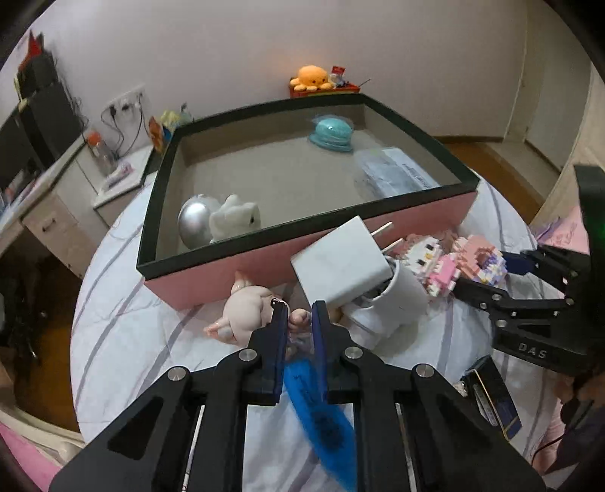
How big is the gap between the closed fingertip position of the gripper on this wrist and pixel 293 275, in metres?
0.044

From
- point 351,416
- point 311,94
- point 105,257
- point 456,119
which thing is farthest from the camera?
point 456,119

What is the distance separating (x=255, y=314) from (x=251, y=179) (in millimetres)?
177

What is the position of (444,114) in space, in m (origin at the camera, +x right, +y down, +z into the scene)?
(1.244, -1.135, 1.424)

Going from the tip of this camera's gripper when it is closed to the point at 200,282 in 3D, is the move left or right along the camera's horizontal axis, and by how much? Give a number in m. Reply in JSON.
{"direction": "left", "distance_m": 0.064}

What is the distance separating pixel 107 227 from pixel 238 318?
3.868 feet

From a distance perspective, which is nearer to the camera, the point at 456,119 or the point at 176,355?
the point at 176,355

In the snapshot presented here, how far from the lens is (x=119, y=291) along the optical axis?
17.8 centimetres

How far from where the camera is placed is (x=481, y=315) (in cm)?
14.2

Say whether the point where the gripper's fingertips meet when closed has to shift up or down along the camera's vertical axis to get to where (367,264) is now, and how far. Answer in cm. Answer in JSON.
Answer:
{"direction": "up", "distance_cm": 2.6}

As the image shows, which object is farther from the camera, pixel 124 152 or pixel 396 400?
pixel 124 152

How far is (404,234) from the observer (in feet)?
0.571

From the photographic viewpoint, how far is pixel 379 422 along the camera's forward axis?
4.5cm

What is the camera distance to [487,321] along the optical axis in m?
0.137

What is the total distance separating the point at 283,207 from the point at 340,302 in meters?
0.123

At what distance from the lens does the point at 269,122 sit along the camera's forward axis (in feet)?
0.953

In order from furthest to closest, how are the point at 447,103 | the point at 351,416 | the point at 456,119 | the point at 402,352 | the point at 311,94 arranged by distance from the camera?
1. the point at 456,119
2. the point at 447,103
3. the point at 311,94
4. the point at 402,352
5. the point at 351,416

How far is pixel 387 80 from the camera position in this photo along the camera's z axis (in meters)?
1.133

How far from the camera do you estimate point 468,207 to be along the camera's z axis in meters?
0.177

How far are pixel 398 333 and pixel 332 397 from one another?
0.104 m

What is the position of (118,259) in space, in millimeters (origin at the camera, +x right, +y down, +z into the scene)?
(-196, 11, 202)

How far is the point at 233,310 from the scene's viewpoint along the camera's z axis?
12.5 cm

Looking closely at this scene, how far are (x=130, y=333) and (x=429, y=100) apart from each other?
6.687ft

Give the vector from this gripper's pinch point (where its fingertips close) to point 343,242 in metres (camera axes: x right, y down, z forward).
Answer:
(0.028, -0.039, 0.005)

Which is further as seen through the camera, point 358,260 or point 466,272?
point 466,272

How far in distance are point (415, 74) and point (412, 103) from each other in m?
0.241

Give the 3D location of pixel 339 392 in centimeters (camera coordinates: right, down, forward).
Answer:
(1.3, 4.5, 6.2)
